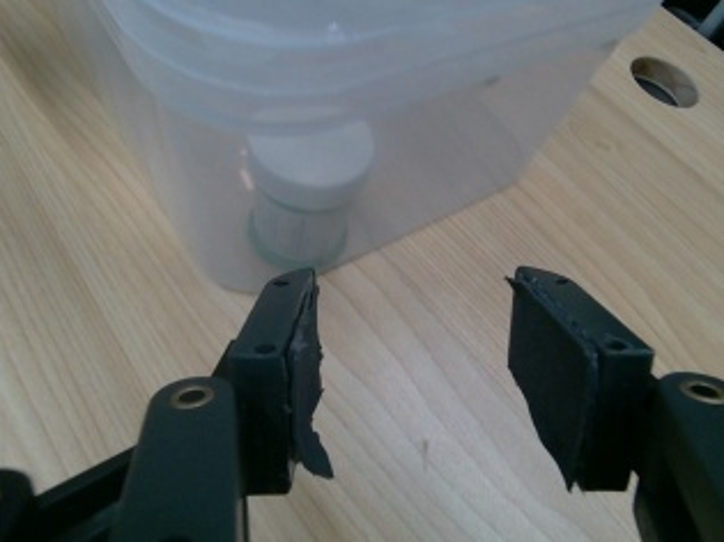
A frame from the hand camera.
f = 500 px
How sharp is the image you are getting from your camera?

Somewhat soft and grainy.

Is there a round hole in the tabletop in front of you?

Yes, near the upper right.

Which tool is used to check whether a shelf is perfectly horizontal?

A spirit level.

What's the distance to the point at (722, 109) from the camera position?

323 millimetres

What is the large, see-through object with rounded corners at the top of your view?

It is a translucent plastic container.

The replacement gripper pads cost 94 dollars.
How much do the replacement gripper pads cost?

The replacement gripper pads cost 94 dollars.

